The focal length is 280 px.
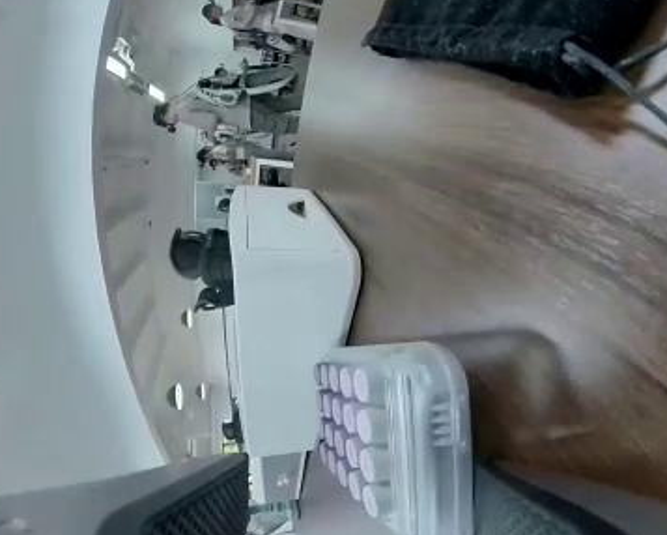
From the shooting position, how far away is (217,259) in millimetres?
1390

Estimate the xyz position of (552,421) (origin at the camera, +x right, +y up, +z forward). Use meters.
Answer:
(0.067, -0.044, 0.062)

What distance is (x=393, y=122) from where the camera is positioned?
17.0 cm

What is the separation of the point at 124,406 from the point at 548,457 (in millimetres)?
4247

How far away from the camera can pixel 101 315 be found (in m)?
2.504

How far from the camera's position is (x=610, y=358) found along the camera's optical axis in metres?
0.051

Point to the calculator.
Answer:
[398, 455]

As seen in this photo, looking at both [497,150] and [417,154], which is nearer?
[497,150]

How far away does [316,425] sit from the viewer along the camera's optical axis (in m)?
0.265

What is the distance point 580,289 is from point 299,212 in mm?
251

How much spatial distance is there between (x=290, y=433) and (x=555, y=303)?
0.897 ft

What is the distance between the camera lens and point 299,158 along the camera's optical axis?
44.5 cm

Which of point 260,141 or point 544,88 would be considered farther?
point 260,141

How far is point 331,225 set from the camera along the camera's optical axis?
0.792ft

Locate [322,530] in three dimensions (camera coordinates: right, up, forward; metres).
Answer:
(-0.025, -0.362, 0.291)

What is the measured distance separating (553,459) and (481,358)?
0.045 meters

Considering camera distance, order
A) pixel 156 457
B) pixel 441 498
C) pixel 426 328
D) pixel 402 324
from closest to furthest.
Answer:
pixel 441 498, pixel 426 328, pixel 402 324, pixel 156 457

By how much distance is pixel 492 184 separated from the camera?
97 mm
